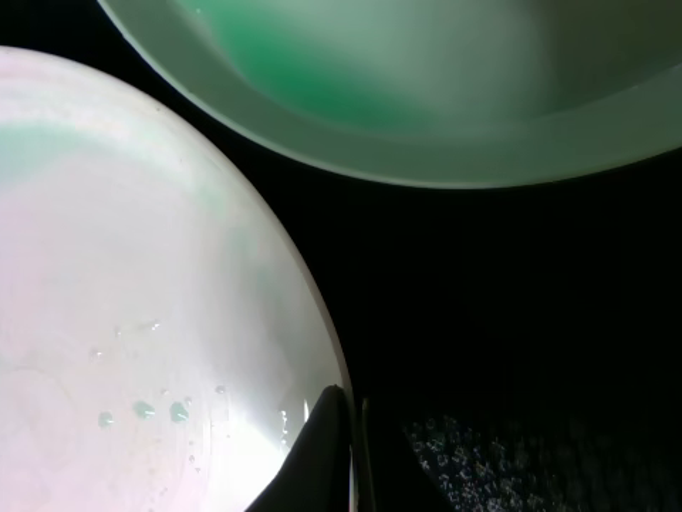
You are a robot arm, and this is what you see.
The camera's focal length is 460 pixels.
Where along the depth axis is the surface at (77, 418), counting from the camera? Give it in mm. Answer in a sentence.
Measured from the camera, the surface at (77, 418) is 119 mm away.

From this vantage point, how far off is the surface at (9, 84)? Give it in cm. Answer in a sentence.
From the lens, the surface at (9, 84) is about 12 cm away.

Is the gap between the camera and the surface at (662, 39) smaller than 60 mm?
nope

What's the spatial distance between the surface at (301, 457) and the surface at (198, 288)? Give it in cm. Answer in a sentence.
The segment joining the surface at (301, 457) and the surface at (198, 288) has a length of 6 cm.

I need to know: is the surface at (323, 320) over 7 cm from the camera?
yep

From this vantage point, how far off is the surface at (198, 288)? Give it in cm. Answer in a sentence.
The depth of the surface at (198, 288) is 11 cm.

